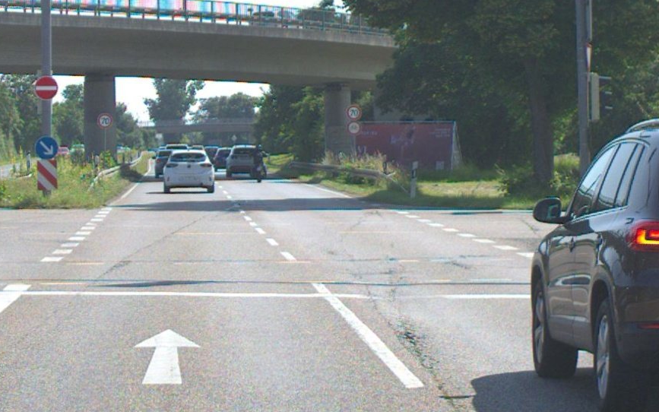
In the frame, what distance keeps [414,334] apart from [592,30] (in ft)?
180

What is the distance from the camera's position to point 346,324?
22298 mm

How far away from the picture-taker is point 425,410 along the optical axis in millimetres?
14974

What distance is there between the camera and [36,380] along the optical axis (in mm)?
16783

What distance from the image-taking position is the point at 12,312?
2343 centimetres

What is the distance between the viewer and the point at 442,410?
15.0 meters

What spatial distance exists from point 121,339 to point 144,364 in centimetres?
239

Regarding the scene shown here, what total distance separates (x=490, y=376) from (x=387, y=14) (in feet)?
207

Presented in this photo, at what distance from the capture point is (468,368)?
18027mm

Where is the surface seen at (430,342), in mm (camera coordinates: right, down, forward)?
(795, 1071, 20620)

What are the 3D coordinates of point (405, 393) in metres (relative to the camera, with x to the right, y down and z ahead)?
(0.46, 1.14, 16.04)

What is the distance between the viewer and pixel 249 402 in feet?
50.6

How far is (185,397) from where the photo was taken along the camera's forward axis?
51.6ft

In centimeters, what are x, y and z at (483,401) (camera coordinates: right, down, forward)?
(93, 117, 1573)

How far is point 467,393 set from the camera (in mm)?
16250

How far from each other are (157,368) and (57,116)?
1882 inches
